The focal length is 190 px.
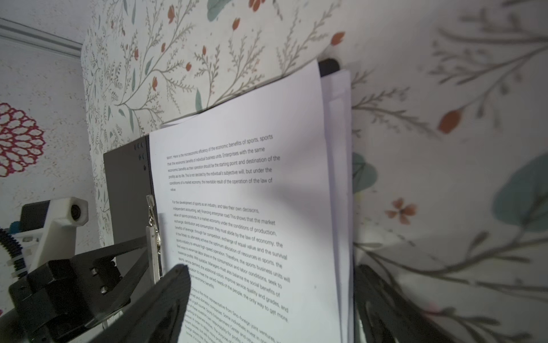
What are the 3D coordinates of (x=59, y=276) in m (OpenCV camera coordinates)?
(-0.201, 0.097, 0.179)

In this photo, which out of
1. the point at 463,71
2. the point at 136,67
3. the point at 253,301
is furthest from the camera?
the point at 136,67

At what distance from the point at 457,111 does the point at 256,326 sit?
165mm

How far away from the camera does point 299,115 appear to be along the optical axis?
0.11 metres

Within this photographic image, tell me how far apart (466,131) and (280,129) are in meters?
0.08

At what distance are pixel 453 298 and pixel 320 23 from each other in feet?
0.43

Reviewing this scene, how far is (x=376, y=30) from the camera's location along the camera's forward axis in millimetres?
86

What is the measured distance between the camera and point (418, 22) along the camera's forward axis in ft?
0.25

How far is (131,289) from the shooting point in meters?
0.22

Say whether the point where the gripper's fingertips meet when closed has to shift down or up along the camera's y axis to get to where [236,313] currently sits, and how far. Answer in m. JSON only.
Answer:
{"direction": "down", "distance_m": 0.058}

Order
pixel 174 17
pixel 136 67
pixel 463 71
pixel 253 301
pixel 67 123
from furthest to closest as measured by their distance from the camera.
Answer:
pixel 67 123, pixel 136 67, pixel 174 17, pixel 253 301, pixel 463 71

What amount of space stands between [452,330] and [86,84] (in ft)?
2.37

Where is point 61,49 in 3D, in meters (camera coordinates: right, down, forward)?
(-0.580, -0.302, 0.522)

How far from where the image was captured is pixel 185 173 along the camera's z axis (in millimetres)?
187

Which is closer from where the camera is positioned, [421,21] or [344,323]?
[421,21]

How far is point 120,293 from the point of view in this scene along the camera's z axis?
200 mm

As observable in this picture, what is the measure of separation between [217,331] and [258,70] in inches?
8.18

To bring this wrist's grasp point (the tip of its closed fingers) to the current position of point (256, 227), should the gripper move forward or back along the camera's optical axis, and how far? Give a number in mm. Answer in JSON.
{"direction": "forward", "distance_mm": 36}

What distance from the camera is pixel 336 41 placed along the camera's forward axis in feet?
0.32

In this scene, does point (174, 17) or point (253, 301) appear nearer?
point (253, 301)

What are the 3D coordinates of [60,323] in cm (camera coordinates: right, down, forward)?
(-19.1, 13.1, 17.1)

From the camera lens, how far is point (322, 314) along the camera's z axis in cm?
10.5

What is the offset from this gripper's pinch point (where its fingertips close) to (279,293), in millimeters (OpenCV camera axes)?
(6, 25, 28)

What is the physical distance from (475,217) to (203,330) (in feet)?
0.74

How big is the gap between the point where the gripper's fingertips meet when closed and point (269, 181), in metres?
0.05

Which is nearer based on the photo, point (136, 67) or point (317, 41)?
point (317, 41)

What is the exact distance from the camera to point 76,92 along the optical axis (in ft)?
1.80
